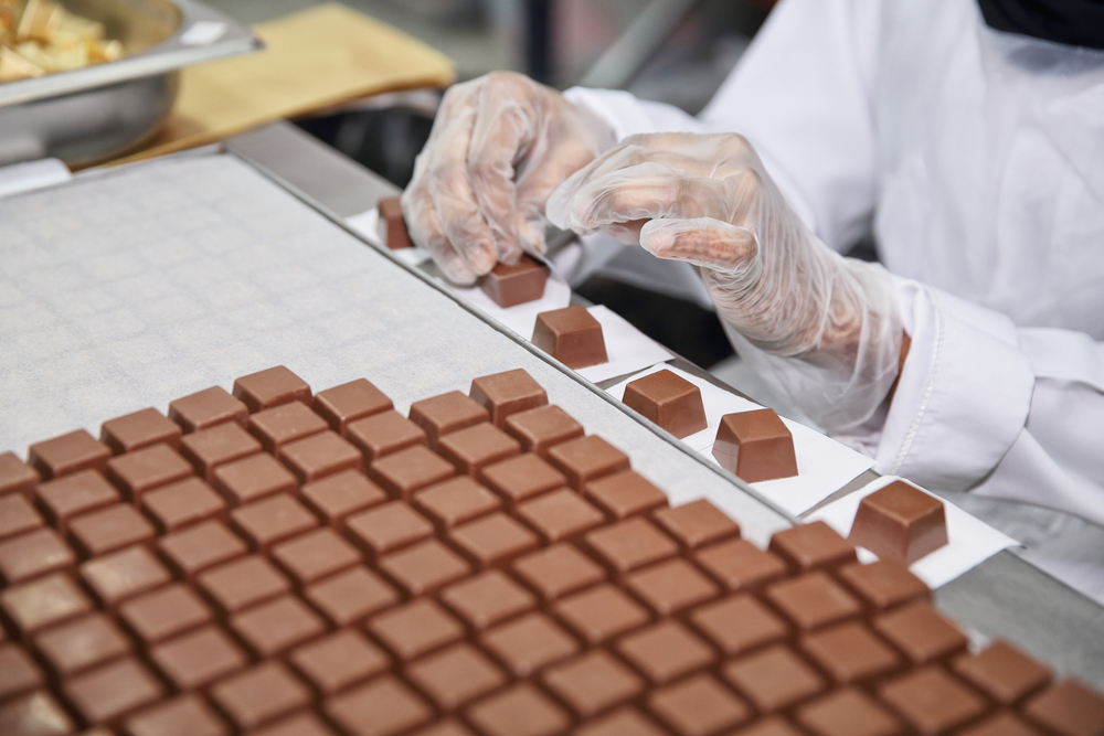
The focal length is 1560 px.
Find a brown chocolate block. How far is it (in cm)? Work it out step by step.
Location: (900, 523)
Edge pixels: (855, 522), (946, 524)
Size in pixels = sqrt((946 - 855)^2 + (524 - 522)^2) = 91 px
Physical size: about 3.1 cm
Depth = focal length * physical size / size in pixels = 1560 * 3.1 / 91 = 53.1 cm
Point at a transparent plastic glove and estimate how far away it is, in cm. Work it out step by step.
Location: (750, 266)
Edge pixels: (611, 150), (889, 385)
Size in pixels = sqrt((889 - 611)^2 + (385 - 150)^2) = 364 px
Physical size: about 15.0 cm
Depth = focal length * physical size / size in pixels = 1560 * 15.0 / 364 = 64.3 cm
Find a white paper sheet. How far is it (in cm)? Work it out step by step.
Location: (808, 449)
Edge pixels: (634, 376), (846, 484)
Size in pixels = sqrt((846 - 634)^2 + (484 - 376)^2) = 238 px
Physical size: about 8.9 cm
Depth = focal length * physical size / size in pixels = 1560 * 8.9 / 238 = 58.3 cm
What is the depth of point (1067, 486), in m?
0.650
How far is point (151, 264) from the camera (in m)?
0.670
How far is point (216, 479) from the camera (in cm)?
53.2
